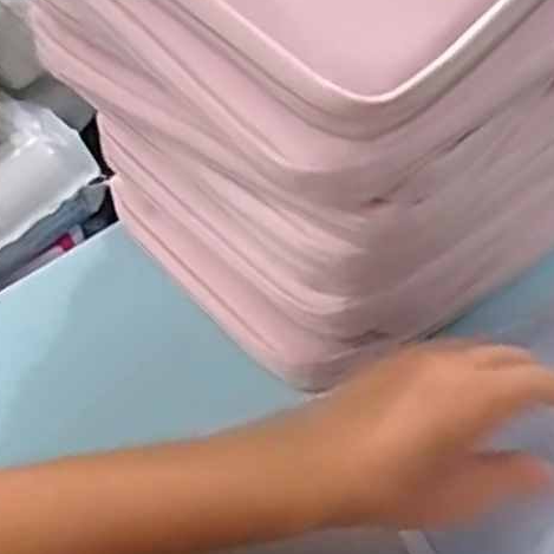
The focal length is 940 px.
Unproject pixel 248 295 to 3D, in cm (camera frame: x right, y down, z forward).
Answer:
(-1.8, 1.3, 60.1)

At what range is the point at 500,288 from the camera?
55.6 centimetres

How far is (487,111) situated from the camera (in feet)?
1.358

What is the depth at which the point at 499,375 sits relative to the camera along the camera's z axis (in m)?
0.370

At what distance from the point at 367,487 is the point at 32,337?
279 millimetres

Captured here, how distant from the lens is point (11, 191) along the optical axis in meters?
1.280

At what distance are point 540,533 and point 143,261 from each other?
0.918ft

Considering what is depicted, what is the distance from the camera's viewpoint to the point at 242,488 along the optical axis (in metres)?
0.343

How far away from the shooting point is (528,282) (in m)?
0.558

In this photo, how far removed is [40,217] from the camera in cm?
124.6

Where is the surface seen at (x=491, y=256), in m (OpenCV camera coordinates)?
(0.120, -0.010, 0.534)

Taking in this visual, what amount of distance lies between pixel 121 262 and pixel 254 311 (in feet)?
0.314

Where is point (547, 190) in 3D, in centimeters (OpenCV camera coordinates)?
(15.1, -4.6, 53.6)

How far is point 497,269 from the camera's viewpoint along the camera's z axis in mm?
547

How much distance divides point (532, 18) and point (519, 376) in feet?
0.527

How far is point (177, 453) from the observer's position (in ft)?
1.172

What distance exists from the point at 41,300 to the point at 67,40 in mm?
152
